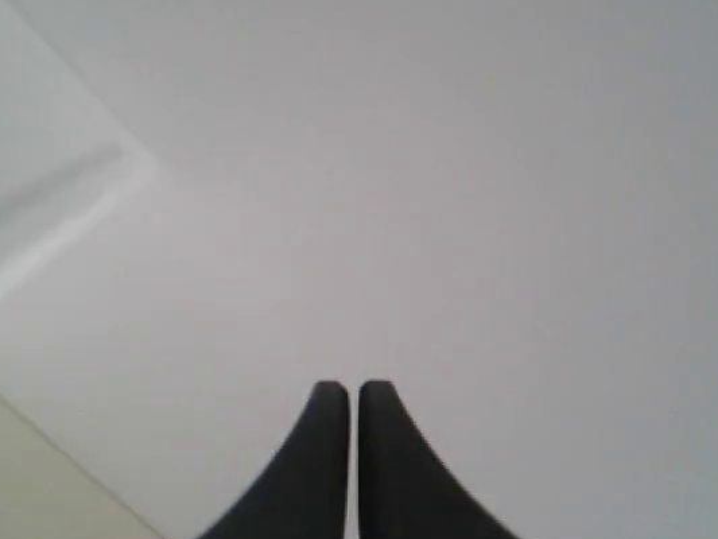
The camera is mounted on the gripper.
(1) Give the depth of the surface at (583, 82) relative to the camera.
Solution: It's about 385 millimetres away.
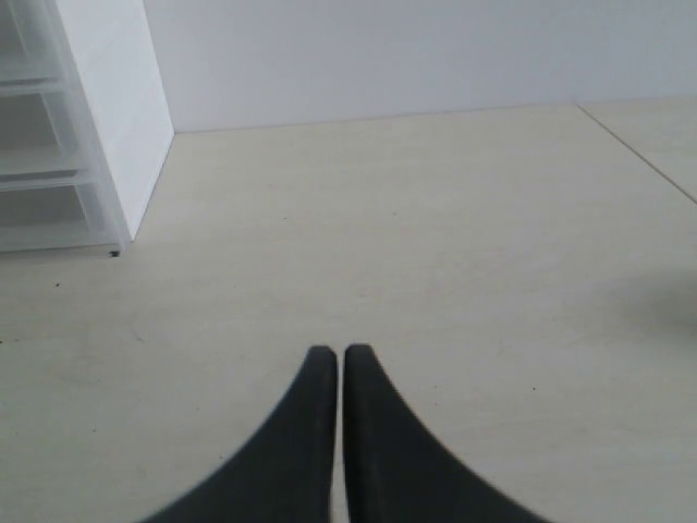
(2) Give the depth of the surface at (424, 243) relative to the camera.
Solution: It's about 459 millimetres away.
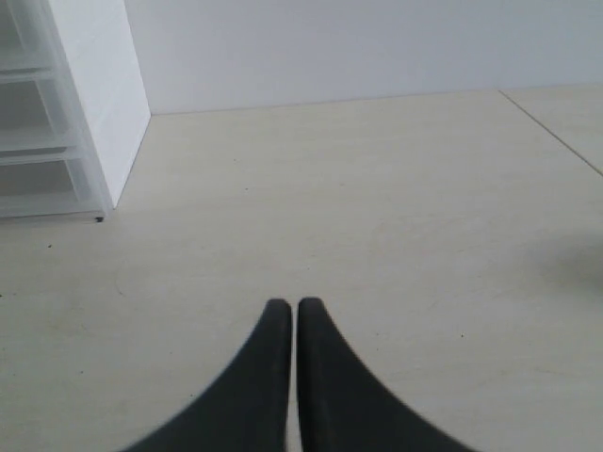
(3) Give the depth of the surface at (469, 348) relative to the camera.
Solution: It's about 322 millimetres away.
